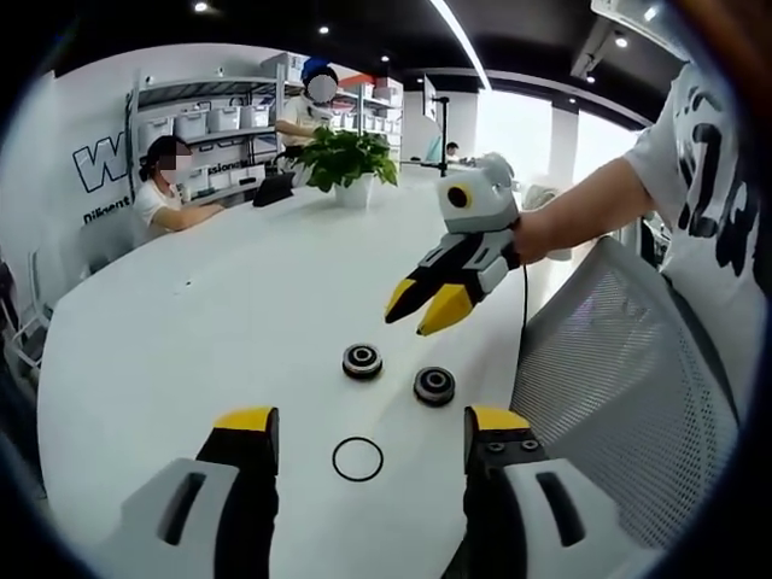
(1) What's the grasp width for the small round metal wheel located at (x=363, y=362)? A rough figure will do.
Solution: 41 millimeters
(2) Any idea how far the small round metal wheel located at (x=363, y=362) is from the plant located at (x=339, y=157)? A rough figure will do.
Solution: 729 millimeters
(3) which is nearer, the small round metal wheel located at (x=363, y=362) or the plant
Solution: the small round metal wheel
